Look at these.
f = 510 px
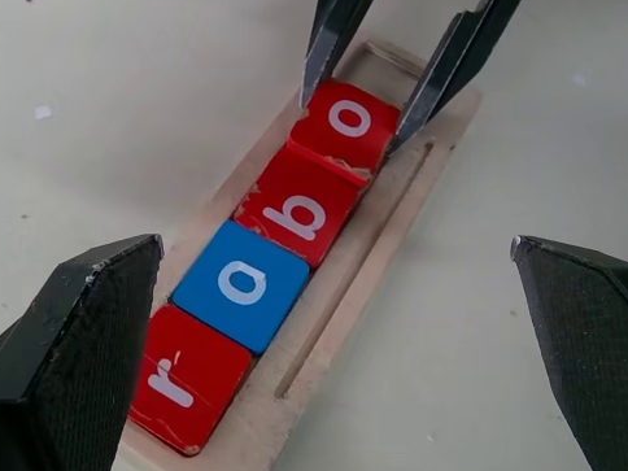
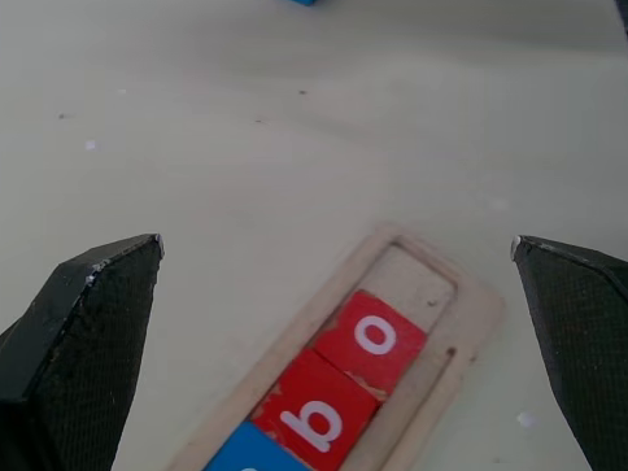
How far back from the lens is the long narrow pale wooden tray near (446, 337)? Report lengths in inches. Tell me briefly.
The depth is 7.6 inches.

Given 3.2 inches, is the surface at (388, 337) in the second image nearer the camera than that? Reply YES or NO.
NO

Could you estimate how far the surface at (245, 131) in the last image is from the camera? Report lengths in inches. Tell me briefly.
Depth: 9.1 inches.

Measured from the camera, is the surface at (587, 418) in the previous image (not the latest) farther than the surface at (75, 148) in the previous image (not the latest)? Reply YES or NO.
NO

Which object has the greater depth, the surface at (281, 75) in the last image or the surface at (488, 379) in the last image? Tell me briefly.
The surface at (281, 75) in the last image, it's more distant.

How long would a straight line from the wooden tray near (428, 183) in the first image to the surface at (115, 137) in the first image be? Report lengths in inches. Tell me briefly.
I'd say 4.4 inches.

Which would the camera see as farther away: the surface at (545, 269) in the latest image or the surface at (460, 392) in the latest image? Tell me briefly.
My answer is the surface at (460, 392) in the latest image.

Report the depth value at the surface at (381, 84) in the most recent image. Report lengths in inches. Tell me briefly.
10.2 inches or so.

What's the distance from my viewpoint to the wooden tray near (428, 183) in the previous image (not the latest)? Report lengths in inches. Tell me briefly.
7.2 inches or so.

